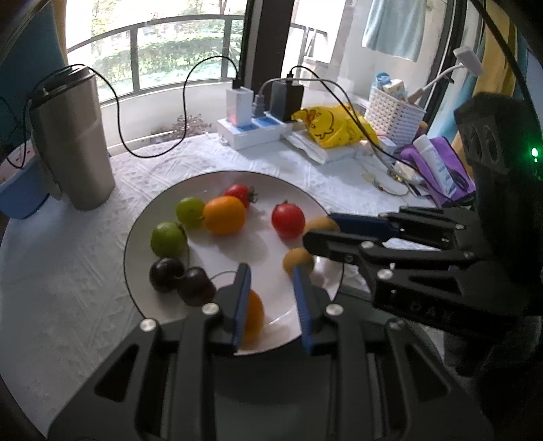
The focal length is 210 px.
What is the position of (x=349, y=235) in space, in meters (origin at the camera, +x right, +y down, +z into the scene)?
(0.049, 0.010, 0.123)

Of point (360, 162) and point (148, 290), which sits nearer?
point (148, 290)

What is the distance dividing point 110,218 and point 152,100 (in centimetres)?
160.8

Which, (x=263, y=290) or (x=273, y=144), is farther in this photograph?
(x=273, y=144)

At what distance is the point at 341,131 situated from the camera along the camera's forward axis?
270mm

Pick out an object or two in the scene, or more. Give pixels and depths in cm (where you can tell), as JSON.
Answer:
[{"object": "small orange fruit", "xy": [255, 315], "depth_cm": 11.6}, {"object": "brownish fruit", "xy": [296, 260]}, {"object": "white plate", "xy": [217, 176], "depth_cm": 21.0}]

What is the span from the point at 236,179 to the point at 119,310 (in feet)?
0.561

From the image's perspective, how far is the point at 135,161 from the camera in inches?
10.05

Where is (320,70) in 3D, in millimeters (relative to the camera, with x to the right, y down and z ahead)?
(489, -1430, 1591)

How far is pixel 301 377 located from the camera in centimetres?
11.6

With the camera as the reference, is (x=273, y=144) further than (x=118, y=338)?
Yes

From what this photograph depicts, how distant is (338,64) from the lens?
1.566 metres

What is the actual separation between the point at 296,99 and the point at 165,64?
5.330 ft

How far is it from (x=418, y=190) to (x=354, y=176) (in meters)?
0.127

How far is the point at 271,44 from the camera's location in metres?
0.285

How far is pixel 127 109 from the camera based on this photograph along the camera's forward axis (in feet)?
3.874

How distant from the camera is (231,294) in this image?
0.090m

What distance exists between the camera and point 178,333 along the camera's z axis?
0.066 m
